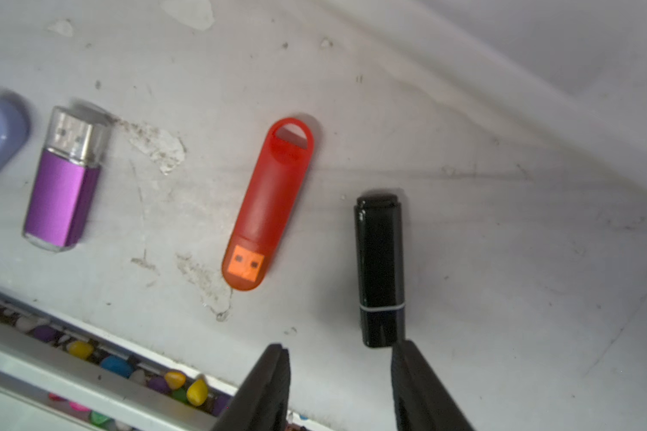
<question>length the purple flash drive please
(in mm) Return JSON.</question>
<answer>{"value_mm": 52}</answer>
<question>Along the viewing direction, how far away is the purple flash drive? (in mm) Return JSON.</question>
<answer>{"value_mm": 102}</answer>
